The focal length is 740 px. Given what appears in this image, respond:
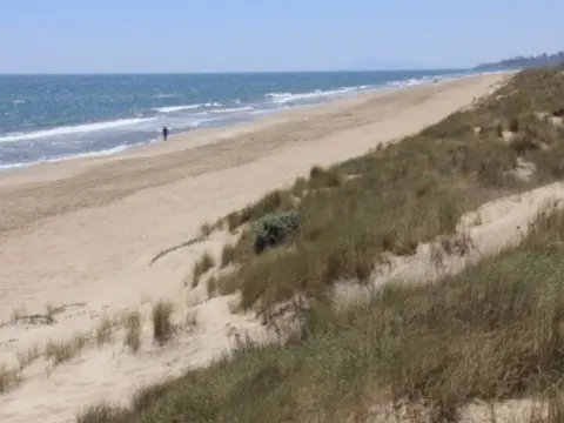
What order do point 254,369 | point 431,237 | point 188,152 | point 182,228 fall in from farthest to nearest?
point 188,152 → point 182,228 → point 431,237 → point 254,369

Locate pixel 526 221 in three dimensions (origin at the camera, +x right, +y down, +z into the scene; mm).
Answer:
(2692, 110, 8235)

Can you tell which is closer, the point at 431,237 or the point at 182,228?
the point at 431,237

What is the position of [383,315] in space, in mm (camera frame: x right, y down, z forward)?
(683, 699, 5011)

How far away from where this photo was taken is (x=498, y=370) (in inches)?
150

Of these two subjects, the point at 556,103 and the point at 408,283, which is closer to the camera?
the point at 408,283

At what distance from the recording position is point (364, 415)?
370cm

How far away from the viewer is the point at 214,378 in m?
4.87

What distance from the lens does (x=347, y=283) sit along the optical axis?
742 centimetres

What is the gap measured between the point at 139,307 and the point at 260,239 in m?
2.12

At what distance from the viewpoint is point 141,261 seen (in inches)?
523

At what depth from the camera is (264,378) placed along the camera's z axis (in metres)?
4.45

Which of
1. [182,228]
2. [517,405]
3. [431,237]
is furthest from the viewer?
[182,228]

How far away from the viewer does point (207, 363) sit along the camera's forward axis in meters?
6.21

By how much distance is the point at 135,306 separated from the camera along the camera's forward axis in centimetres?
995

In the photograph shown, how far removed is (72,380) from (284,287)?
2.22m

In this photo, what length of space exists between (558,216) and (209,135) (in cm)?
3403

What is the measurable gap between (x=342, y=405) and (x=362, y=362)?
0.44 m

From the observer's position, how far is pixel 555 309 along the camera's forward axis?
445 cm

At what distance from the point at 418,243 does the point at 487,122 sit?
39.4 ft

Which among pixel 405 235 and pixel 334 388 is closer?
pixel 334 388

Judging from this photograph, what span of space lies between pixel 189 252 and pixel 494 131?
8.38 m

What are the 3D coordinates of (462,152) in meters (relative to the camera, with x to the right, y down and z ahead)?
(3.45, -1.14, 14.30)
